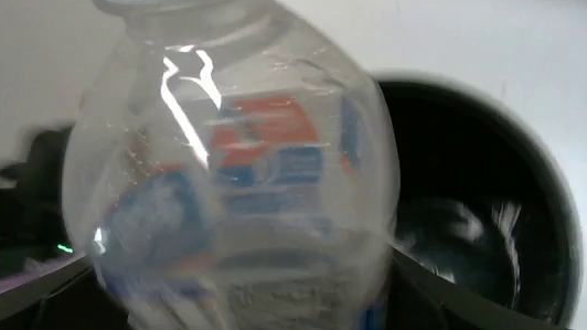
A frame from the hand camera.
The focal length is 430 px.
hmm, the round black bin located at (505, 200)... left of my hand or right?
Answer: Right
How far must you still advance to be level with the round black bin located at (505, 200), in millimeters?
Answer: 119 mm
